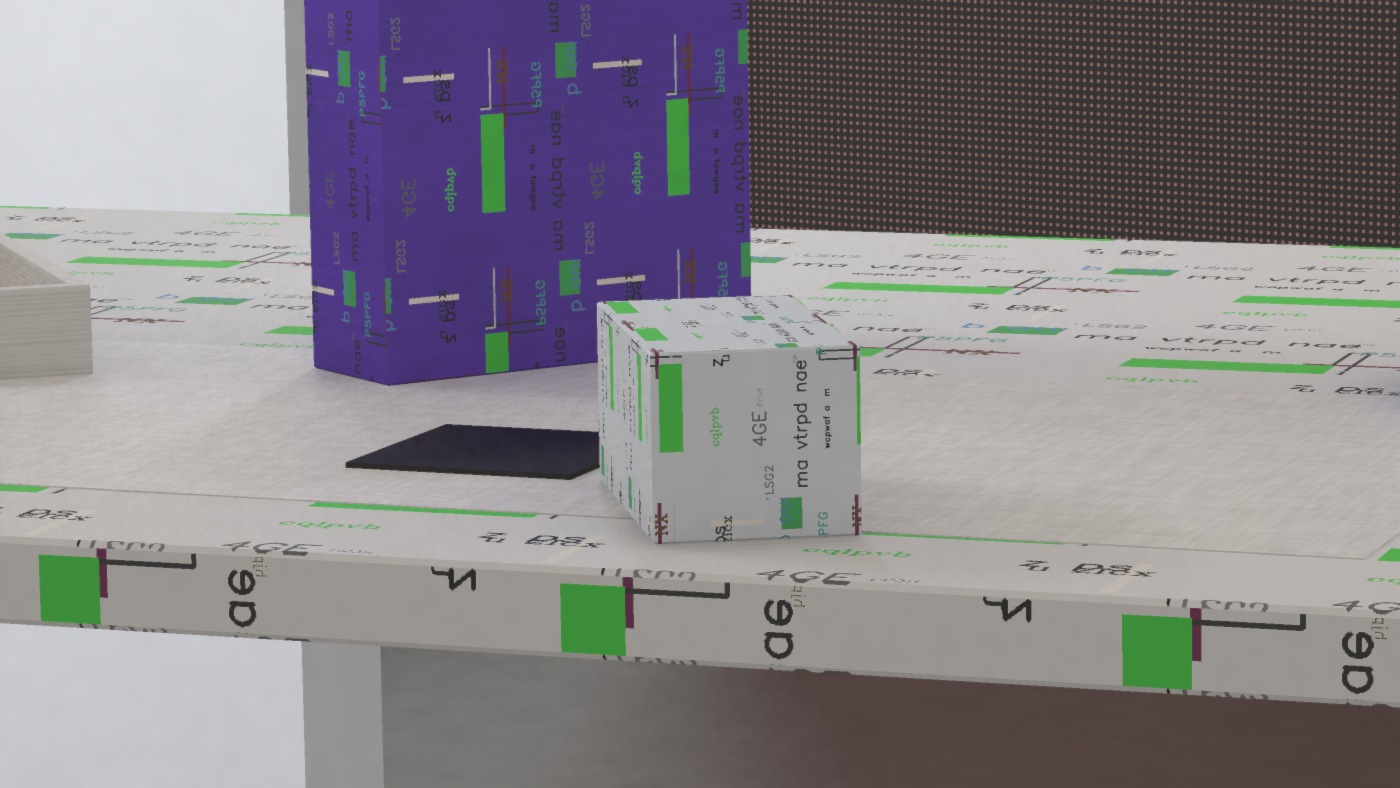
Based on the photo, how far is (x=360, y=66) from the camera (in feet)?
6.58

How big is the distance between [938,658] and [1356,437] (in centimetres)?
31.0

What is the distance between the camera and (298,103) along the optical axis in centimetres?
350.4

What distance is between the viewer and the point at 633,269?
81.39 inches

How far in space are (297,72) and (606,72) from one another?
1473 millimetres

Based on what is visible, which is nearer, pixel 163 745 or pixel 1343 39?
pixel 163 745

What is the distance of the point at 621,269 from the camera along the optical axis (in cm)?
206.4

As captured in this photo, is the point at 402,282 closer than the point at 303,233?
Yes

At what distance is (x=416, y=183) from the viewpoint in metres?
2.01

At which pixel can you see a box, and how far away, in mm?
[729, 419], 1674 mm

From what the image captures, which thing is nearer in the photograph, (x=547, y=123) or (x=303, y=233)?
(x=547, y=123)

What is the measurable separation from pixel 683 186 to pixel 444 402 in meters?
0.16

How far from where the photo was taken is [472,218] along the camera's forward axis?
2.02m

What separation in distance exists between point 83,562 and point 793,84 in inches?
174.86

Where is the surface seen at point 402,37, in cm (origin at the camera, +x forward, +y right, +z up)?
(199.6, -11.4, 13.7)

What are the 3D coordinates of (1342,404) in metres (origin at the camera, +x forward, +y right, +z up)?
(1.935, 0.240, -0.004)

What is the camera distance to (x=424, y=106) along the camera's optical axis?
2005 millimetres

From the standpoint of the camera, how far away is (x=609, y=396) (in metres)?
1.76
